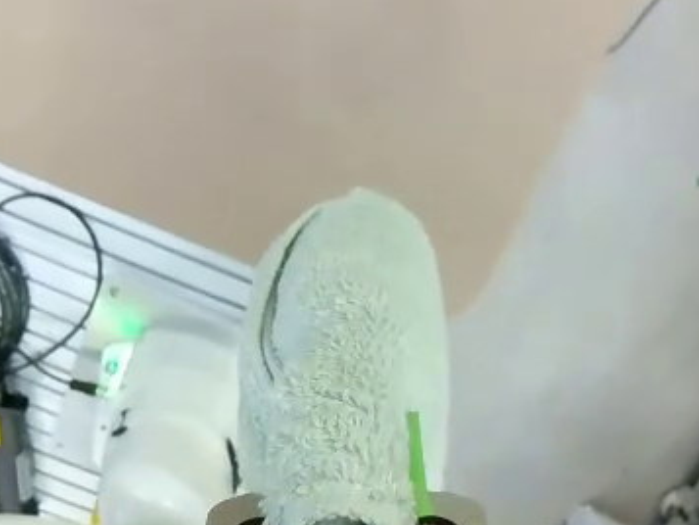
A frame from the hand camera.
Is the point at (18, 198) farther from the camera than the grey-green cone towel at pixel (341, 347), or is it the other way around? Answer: The point at (18, 198) is deeper.
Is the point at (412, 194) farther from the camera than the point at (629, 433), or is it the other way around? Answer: The point at (629, 433) is deeper.
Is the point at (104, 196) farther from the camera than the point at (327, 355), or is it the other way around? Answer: The point at (104, 196) is deeper.
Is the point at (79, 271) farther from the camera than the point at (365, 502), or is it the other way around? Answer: The point at (79, 271) is deeper.
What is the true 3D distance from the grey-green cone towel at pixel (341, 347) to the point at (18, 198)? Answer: I get 634 millimeters.
